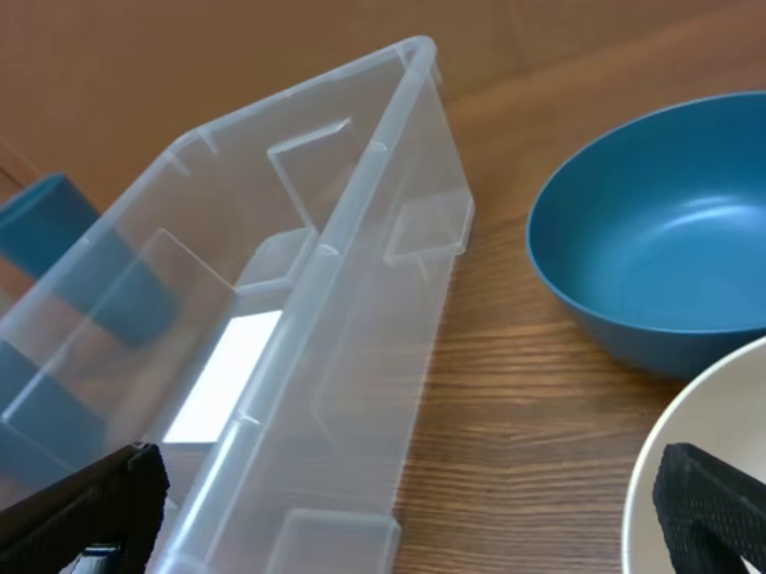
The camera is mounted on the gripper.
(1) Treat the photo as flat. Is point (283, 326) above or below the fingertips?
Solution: In the photo, point (283, 326) is above the fingertips.
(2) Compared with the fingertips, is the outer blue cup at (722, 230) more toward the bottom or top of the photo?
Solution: The outer blue cup at (722, 230) is nearer the top of the photo than the fingertips.
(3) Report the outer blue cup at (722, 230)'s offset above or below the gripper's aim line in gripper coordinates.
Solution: Go 2.2 cm down.
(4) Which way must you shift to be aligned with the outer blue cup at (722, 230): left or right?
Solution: Right for the outer blue cup at (722, 230).
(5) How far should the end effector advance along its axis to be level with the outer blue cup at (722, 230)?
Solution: Around 20.8 cm forward.
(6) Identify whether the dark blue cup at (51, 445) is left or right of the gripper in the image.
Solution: Left!
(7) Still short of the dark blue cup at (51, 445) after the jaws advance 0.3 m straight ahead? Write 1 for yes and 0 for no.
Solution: 0
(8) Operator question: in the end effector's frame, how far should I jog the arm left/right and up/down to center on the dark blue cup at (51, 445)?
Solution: Go 23.7 cm left and 16.9 cm down.
